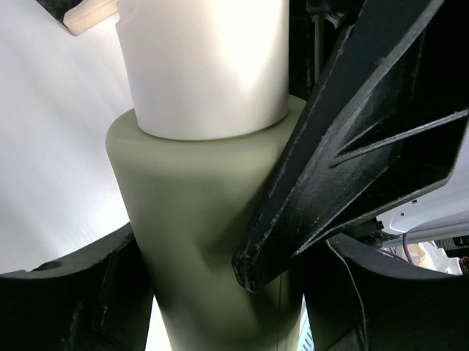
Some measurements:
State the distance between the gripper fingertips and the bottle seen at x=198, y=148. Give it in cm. ~8.4 cm.
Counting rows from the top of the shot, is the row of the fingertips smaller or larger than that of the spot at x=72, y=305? Smaller.
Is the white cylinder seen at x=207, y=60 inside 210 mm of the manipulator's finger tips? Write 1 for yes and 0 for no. 1
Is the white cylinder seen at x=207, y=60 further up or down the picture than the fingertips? Up.
